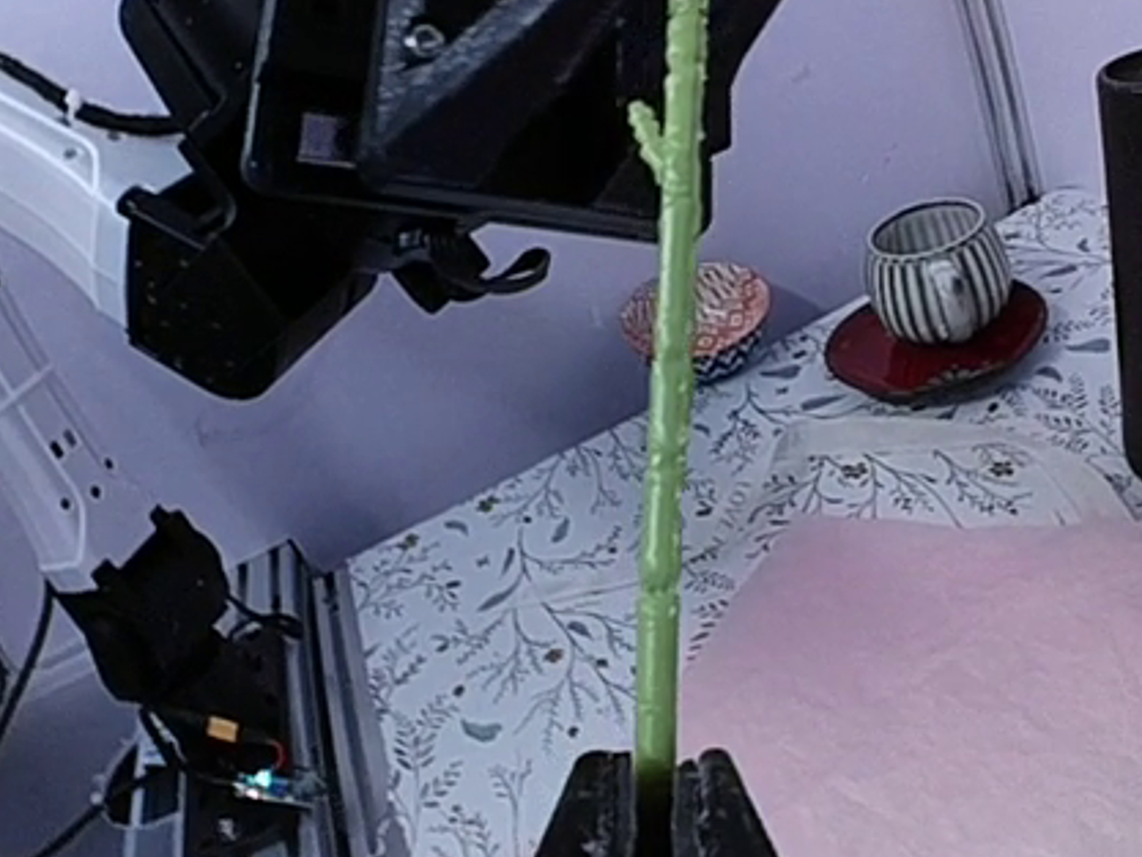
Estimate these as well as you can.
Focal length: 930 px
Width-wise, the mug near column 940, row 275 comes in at 4 inches.
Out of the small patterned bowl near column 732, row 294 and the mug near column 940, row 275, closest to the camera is the mug.
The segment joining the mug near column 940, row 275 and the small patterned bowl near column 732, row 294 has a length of 8 inches.
